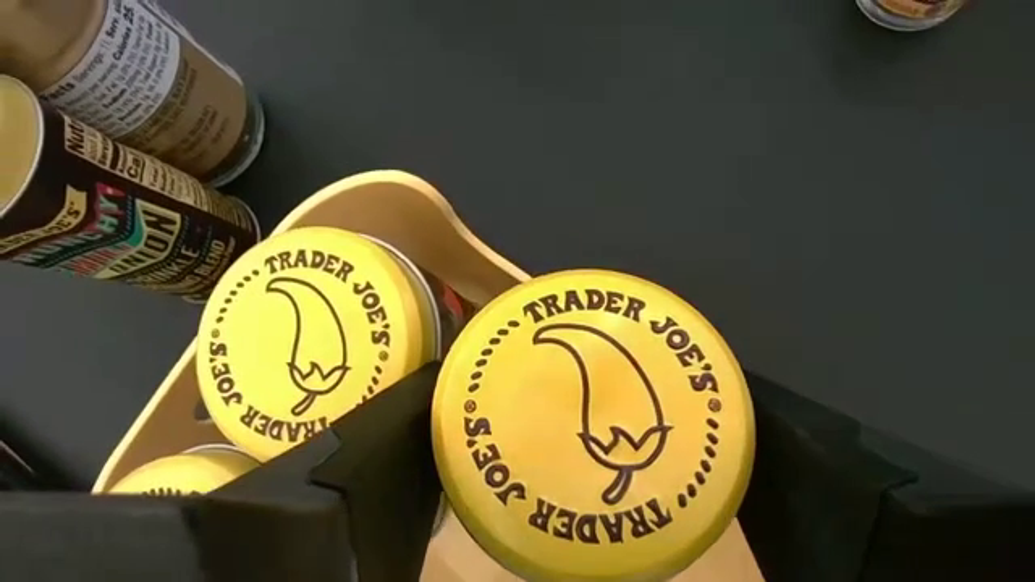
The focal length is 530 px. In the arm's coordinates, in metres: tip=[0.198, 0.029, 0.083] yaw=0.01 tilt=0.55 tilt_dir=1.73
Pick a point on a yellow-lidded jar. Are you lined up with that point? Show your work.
Yellow-lidded jar: at (591, 424)
Going straight down, the gripper lands at: (570, 387)
Offset right in the image ≈ 0.003 m
Offset up in the image ≈ -0.006 m
Image right, in the arm's axes = (cos(yaw), sin(yaw)) = (cos(0.01), sin(0.01)) = (1.000, 0.010)
Image up, in the arm's axes = (-sin(yaw), cos(yaw)) = (-0.010, 1.000)
Move = offset right · image right + offset up · image up = 0.003 · (1.000, 0.010) + (-0.006) · (-0.010, 1.000) = (0.003, -0.006) m
Target = tip + move = (0.198, 0.029) + (0.003, -0.006) = (0.201, 0.023) m
Length of the move = √(0.003² + (-0.006)²) = 0.007 m
Lined up (within 0.02 m)? 0.007 < 0.02, so yes
